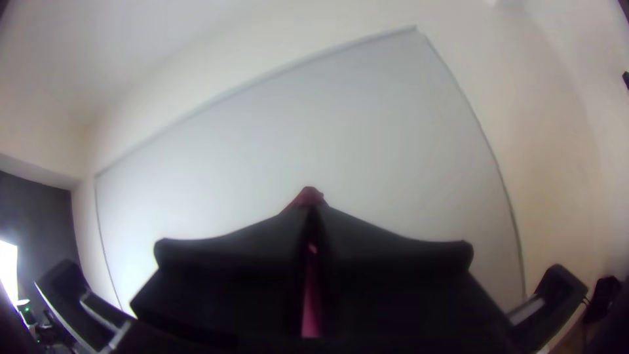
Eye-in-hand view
Judge whether the point at column 364, row 166 lies more than 39 centimeters away from the camera.
Yes.
From where this photo was taken, how far away is the point at column 272, row 208? Answer in a sentence.
The distance between the lens and the point at column 272, row 208 is 66.2 centimeters.
How far off is the point at column 368, row 15 from whoever took this picture? Answer in a sentence.
From the look of it, the point at column 368, row 15 is 77.6 centimeters from the camera.
